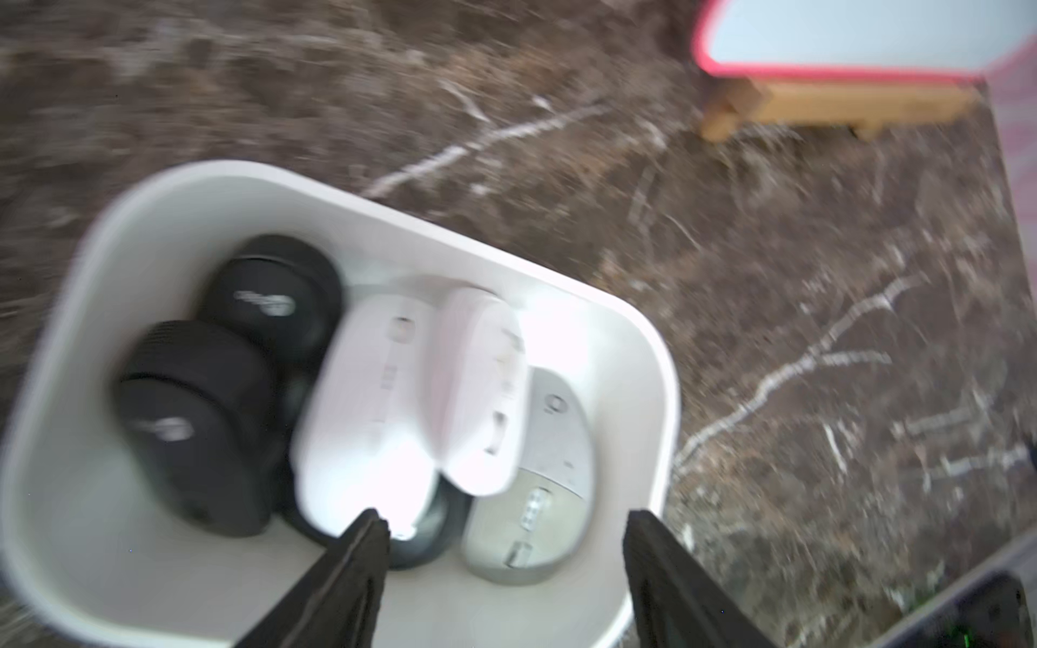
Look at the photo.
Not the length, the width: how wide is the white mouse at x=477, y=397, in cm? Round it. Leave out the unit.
5
